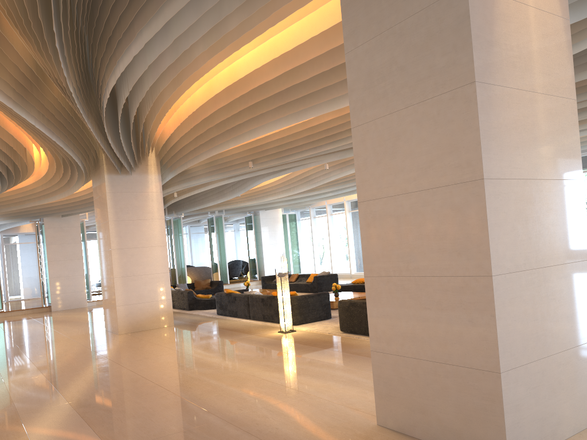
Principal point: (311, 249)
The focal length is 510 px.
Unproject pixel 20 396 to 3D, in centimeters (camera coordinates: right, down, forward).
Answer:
(-361, 183, 632)

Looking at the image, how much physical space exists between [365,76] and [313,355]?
4310mm

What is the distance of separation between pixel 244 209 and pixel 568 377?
2055cm

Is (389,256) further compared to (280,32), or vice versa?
(280,32)

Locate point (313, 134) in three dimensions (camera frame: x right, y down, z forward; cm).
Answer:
(4, -230, 1016)

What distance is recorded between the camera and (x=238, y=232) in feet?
105

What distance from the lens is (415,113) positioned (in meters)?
3.68

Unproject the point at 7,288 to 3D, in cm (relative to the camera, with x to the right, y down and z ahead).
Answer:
(-1469, 190, 2462)

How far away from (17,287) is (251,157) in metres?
19.2

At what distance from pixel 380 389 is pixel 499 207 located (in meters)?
1.81

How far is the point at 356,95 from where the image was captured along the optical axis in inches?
165

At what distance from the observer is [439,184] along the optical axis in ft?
11.6

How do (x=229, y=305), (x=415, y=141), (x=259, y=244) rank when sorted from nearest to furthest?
1. (x=415, y=141)
2. (x=229, y=305)
3. (x=259, y=244)

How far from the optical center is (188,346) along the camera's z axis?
8833 millimetres

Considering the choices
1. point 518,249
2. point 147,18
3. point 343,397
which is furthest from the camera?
point 343,397

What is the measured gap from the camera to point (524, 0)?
3.61m

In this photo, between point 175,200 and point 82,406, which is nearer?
point 82,406

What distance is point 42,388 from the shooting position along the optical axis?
21.9ft

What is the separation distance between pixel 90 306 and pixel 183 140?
491 inches

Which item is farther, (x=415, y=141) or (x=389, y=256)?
(x=389, y=256)

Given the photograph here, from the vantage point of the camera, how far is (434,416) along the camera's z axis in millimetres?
3743

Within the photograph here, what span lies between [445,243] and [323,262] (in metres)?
21.3

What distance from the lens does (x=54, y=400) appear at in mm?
6009
